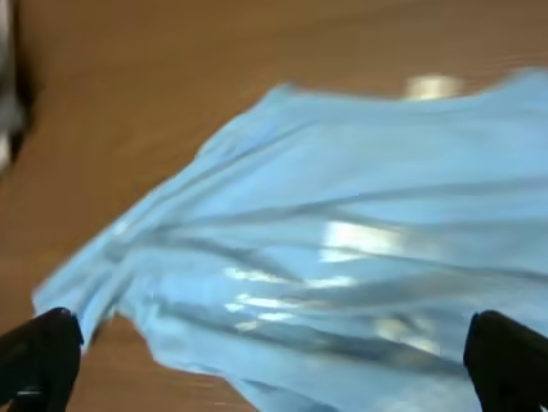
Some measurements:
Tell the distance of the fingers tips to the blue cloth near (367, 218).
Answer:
10.5 inches
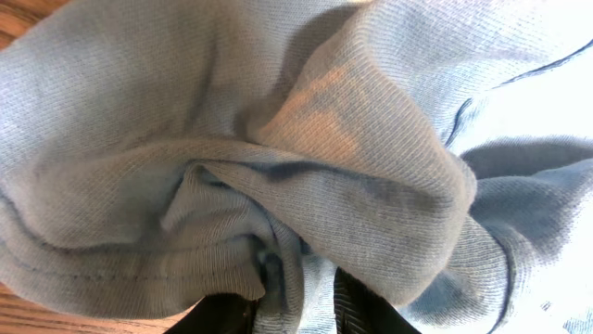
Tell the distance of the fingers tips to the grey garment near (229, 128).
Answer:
2.0 inches
